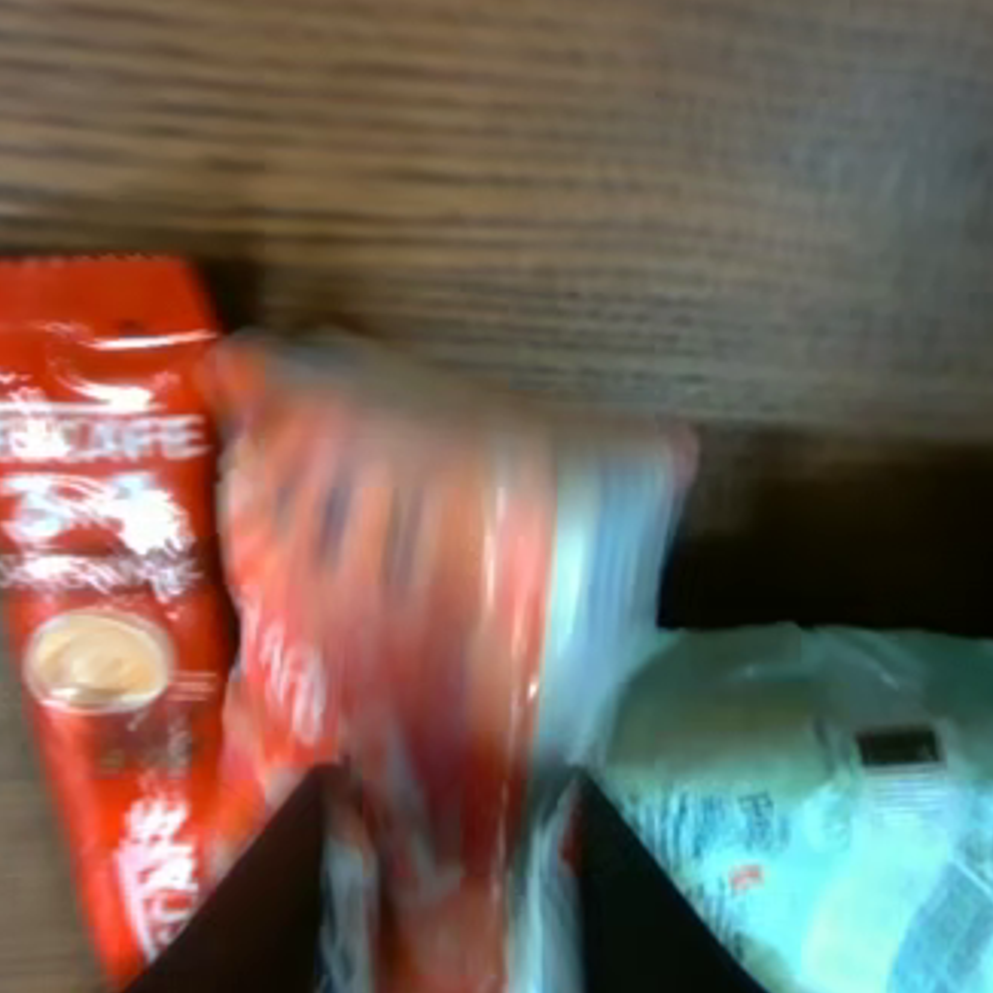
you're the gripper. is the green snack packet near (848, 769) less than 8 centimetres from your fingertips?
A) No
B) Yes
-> B)
